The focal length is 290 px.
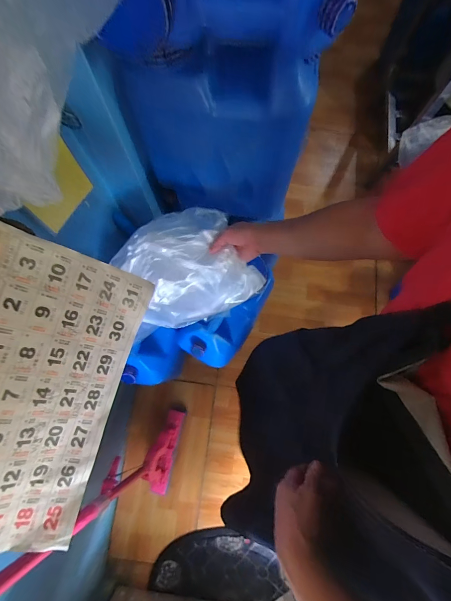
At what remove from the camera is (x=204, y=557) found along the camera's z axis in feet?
3.199

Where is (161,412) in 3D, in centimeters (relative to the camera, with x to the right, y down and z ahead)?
(-23.6, 41.4, 108.4)

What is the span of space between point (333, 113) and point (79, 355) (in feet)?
5.093

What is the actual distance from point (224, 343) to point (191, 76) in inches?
21.97

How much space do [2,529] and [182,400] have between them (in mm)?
781

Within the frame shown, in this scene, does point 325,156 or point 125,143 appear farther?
point 325,156

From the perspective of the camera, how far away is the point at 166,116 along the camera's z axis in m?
0.508

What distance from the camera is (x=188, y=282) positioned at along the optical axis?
60.9cm

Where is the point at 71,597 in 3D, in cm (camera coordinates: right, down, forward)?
(-39.0, 75.3, 74.5)

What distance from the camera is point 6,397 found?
32.1 cm

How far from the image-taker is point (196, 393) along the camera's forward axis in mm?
1108

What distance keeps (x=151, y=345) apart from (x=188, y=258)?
28.6 cm

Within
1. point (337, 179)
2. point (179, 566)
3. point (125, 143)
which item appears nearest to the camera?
point (125, 143)

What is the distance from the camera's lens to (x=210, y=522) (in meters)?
1.013

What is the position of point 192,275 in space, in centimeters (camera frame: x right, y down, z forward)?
(-6.8, -5.1, 60.2)

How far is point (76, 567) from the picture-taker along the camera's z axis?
2.593ft

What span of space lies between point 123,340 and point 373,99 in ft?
5.448

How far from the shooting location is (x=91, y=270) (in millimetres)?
373

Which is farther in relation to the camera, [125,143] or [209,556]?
[209,556]

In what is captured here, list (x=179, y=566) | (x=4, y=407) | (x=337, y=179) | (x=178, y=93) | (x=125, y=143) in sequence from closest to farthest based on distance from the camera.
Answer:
(x=4, y=407) → (x=178, y=93) → (x=125, y=143) → (x=179, y=566) → (x=337, y=179)

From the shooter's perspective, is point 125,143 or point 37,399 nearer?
point 37,399

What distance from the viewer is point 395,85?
1.207 metres

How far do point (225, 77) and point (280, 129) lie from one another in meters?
0.124
